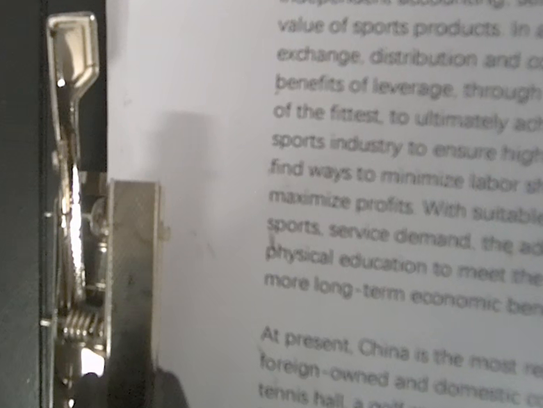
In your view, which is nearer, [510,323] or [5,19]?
[5,19]

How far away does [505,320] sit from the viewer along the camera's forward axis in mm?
117

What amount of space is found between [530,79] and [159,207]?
0.245ft

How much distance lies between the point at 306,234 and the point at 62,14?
7.1cm

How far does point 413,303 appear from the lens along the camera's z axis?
11.5 centimetres

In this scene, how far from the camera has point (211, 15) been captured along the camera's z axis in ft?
0.322

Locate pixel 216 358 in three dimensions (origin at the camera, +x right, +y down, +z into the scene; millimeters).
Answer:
(-14, 33, 115)

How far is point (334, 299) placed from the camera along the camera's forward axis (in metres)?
0.113

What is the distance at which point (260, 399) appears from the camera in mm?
118

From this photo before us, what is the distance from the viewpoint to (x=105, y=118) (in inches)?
4.08

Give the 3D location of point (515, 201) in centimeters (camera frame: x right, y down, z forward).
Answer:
(4.4, -0.2, 11.0)

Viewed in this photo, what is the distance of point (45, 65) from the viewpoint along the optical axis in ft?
0.326

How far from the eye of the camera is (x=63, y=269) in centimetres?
11.1

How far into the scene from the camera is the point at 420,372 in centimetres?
11.9

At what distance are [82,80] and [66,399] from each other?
0.075 m

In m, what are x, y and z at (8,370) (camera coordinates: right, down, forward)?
(-0.068, 0.041, 0.115)

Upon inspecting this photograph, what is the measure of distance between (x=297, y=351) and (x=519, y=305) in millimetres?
44

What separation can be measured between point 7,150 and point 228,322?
2.55 inches
